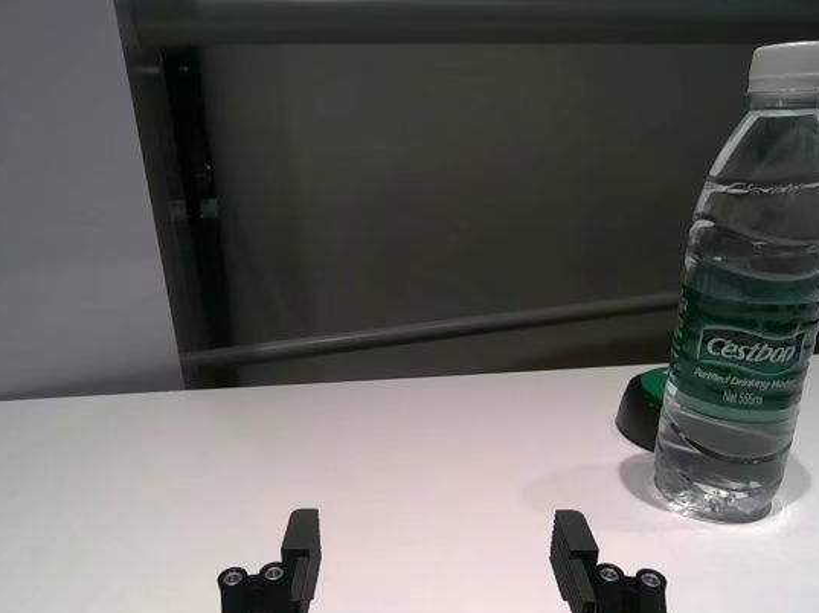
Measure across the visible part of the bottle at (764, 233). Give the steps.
Real size ≈ 22.3 cm
Edge pixels: (708, 517), (803, 43)
Apparent size = √((803 - 708)² + (517 - 43)²) = 483 px
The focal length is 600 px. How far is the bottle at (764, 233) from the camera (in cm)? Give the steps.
Distance = focal length · real size / apparent size = 600 · 22.3 / 483 = 27.7 cm
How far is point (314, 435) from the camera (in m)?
0.412
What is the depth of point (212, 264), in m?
0.837
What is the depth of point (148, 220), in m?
0.457
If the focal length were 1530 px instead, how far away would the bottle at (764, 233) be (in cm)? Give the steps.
Distance = focal length · real size / apparent size = 1530 · 22.3 / 483 = 70.6 cm
